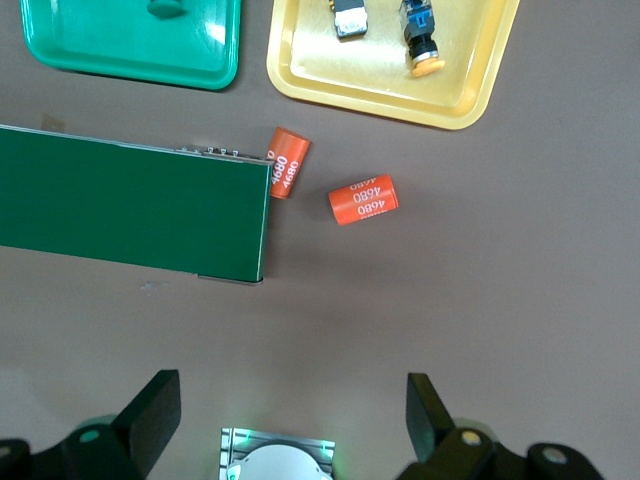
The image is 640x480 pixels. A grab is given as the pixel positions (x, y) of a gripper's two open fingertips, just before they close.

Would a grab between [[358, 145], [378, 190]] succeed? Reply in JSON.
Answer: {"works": false, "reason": "finger_hits_object"}

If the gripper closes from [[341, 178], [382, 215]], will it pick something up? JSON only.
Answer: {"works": true}

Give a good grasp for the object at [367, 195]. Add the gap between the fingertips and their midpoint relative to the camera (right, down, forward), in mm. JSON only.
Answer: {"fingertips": [[354, 174], [369, 219]], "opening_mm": 65, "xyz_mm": [53, -59, 514]}

